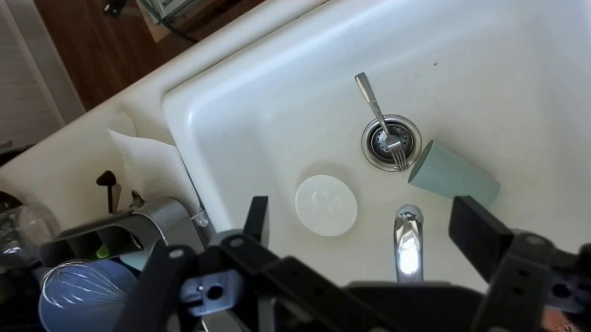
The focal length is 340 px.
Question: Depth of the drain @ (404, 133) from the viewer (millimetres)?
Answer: The drain @ (404, 133) sits about 630 mm away.

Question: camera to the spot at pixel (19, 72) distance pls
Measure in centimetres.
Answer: Around 208.1 cm.

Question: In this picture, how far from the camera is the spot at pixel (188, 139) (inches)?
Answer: 24.0 in, roughly.

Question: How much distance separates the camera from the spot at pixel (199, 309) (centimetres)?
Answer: 11.3 cm or so.

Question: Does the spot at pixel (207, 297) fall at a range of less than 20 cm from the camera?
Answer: Yes

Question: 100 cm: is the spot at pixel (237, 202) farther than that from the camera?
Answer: No

